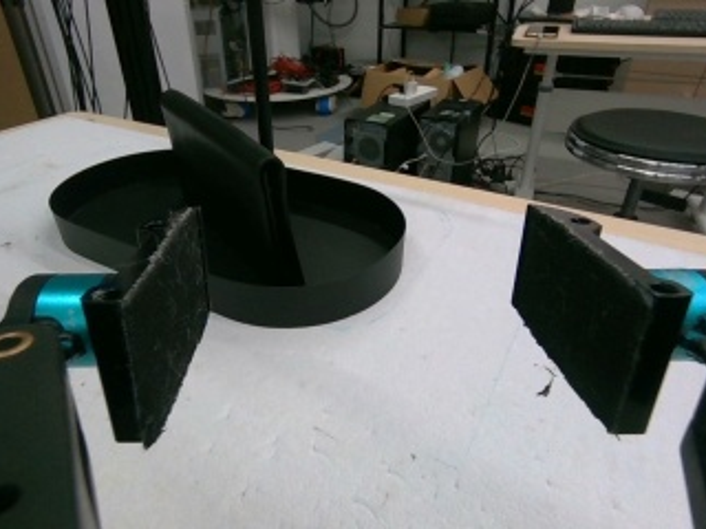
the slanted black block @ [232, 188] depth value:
29.7 centimetres.
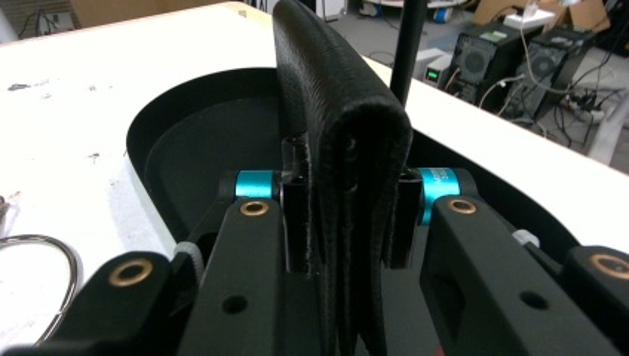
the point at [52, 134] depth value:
26.0 centimetres.
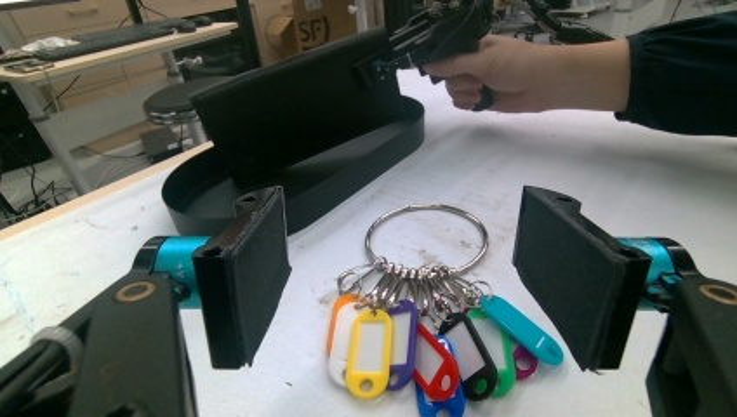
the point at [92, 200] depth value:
41.7 centimetres.
